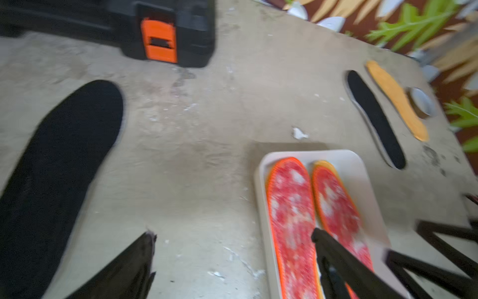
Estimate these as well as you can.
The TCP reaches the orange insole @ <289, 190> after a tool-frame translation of 7cm right, 7cm down and 12cm forward.
